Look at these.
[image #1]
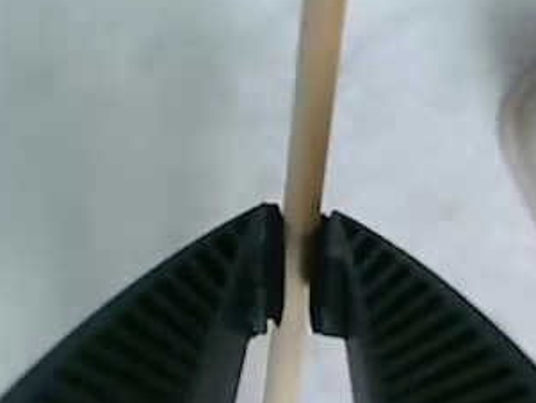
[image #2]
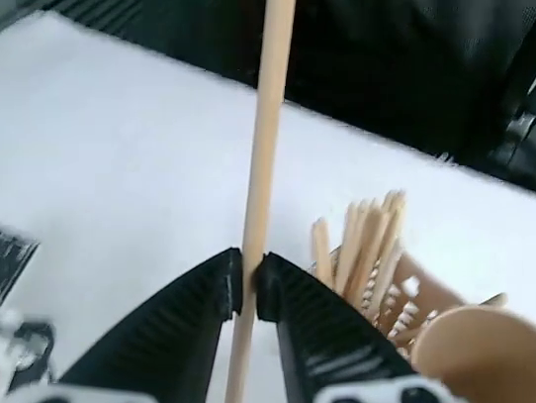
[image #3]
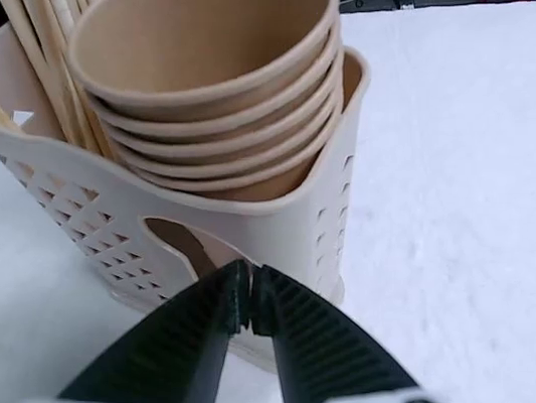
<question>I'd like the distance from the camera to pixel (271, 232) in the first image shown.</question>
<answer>13.5 centimetres</answer>
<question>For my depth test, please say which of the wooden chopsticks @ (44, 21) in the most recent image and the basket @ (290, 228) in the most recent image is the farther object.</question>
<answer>the wooden chopsticks</answer>
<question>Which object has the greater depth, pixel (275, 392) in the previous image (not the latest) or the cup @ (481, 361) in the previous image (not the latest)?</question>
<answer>pixel (275, 392) in the previous image (not the latest)</answer>
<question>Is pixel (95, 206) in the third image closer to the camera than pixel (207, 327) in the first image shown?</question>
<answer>no</answer>
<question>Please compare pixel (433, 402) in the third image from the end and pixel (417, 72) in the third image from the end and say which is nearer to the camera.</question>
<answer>pixel (433, 402) in the third image from the end</answer>
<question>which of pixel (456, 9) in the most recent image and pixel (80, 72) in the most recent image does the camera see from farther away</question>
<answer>pixel (456, 9) in the most recent image</answer>
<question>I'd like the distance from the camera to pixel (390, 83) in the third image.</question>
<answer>37.3 centimetres</answer>
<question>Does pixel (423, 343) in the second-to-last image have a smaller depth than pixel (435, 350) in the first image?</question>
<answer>no</answer>
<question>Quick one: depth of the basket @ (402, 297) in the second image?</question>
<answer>28.1 centimetres</answer>
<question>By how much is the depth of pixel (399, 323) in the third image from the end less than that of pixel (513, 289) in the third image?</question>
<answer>14.9 centimetres</answer>
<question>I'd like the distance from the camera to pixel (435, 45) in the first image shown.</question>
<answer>18.4 centimetres</answer>
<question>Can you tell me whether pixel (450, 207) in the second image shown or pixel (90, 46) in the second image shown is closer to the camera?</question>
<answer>pixel (450, 207) in the second image shown</answer>
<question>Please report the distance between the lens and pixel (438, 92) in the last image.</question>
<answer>36.0 centimetres</answer>
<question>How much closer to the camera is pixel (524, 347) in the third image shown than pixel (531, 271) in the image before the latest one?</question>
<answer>17.7 centimetres</answer>
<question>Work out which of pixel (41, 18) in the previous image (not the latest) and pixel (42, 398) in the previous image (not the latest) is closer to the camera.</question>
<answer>pixel (42, 398) in the previous image (not the latest)</answer>
